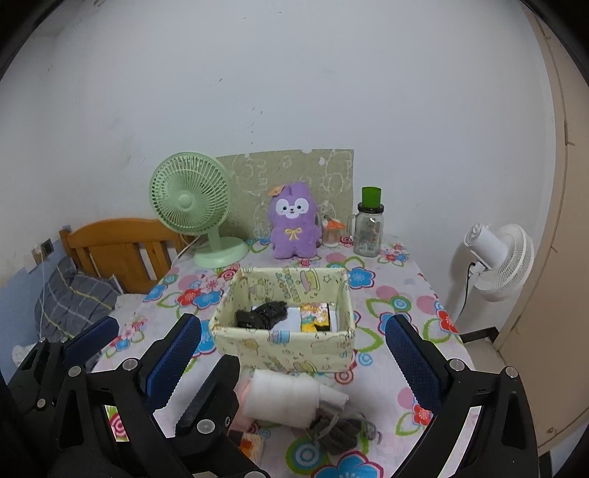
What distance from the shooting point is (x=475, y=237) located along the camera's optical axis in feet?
1.790

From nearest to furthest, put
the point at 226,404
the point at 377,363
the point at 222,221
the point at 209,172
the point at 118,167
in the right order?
the point at 226,404, the point at 377,363, the point at 209,172, the point at 222,221, the point at 118,167

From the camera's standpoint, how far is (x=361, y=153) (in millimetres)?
610

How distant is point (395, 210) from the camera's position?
2.240 ft

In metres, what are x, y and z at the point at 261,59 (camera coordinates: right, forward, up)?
(-0.092, 0.482, 0.566)

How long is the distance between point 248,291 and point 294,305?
0.092 meters

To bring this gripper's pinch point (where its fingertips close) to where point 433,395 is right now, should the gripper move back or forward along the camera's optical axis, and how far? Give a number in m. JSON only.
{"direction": "back", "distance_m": 0.072}

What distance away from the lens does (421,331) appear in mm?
356

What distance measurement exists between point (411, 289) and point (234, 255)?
478 mm

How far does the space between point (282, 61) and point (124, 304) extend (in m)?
0.932

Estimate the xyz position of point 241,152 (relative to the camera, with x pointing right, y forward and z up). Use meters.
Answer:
(-0.156, 0.631, 0.304)

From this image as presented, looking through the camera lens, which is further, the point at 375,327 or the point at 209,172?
the point at 209,172

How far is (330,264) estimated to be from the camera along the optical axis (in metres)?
0.586

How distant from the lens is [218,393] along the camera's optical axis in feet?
0.259

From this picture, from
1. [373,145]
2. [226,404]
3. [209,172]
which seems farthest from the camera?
[373,145]

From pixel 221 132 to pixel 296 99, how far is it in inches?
9.80

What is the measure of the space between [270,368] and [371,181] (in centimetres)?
58.8

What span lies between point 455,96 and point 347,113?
15.77 inches

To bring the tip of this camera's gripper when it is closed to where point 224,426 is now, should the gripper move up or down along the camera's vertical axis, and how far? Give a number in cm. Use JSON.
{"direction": "down", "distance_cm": 3.2}

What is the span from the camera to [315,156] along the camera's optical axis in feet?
2.058

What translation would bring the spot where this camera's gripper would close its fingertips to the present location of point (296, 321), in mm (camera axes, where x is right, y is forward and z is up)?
(6, 271, -90)

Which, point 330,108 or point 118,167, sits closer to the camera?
point 330,108

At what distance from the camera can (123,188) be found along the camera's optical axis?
0.688 meters

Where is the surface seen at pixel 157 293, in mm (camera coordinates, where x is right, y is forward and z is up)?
(-351, 506, -109)

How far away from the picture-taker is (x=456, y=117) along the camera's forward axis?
1.638 ft

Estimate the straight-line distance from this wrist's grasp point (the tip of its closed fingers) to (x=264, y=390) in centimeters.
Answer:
18.9

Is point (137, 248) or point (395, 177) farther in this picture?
point (137, 248)
